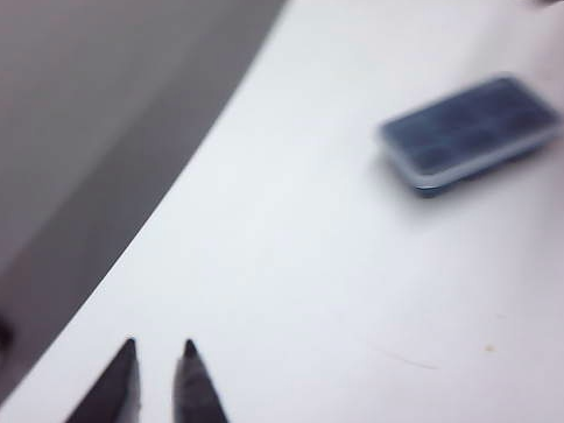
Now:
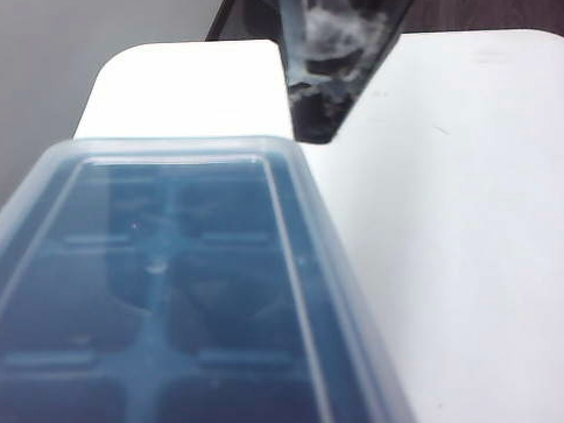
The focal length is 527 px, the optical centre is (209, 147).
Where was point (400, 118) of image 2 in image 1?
out of view
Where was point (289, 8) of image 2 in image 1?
moved
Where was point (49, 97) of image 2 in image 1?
[217, 19]
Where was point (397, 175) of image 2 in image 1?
out of view
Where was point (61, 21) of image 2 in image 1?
out of view
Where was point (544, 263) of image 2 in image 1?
out of view
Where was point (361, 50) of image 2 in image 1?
moved
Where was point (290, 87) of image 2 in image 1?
moved
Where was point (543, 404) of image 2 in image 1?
out of view
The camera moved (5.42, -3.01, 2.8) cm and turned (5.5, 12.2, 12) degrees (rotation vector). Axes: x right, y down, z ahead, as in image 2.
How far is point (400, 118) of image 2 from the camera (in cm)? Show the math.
Match in image 1: out of view, so can't triangulate
Estimated depth: about 44.0 cm
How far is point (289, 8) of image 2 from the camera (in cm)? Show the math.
Match in image 1: it moved, so can't triangulate
Estimated depth: about 14.3 cm
